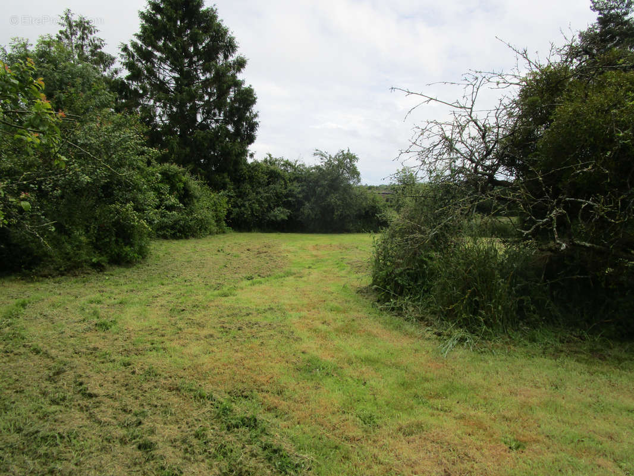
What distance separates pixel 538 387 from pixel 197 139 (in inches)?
683

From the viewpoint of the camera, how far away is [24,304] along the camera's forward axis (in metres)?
4.95

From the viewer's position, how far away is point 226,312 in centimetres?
501

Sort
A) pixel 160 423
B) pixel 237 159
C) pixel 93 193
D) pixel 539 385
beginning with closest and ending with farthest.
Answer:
pixel 160 423, pixel 539 385, pixel 93 193, pixel 237 159

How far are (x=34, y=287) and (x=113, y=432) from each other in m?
5.01

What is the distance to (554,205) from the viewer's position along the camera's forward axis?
4.14m

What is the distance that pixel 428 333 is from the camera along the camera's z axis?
14.0ft

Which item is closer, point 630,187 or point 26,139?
point 26,139

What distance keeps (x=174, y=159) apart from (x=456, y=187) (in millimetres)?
15179

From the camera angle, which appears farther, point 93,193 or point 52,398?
point 93,193

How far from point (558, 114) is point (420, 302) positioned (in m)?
2.98

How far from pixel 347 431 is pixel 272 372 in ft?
3.37

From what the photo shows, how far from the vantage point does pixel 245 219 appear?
18609mm

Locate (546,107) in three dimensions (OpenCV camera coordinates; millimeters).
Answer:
(3242, -1833, 4770)

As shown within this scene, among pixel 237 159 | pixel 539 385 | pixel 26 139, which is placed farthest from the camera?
pixel 237 159

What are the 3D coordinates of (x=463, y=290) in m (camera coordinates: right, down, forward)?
(1.92, 0.69, 4.43)

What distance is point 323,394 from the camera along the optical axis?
289 cm

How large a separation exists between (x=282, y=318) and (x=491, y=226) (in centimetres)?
331

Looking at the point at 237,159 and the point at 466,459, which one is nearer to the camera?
the point at 466,459

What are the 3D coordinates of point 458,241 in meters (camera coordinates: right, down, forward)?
(2.00, 0.05, 4.77)

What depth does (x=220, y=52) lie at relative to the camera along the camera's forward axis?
18.5m

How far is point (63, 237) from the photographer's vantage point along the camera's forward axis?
679 centimetres

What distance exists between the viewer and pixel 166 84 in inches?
706
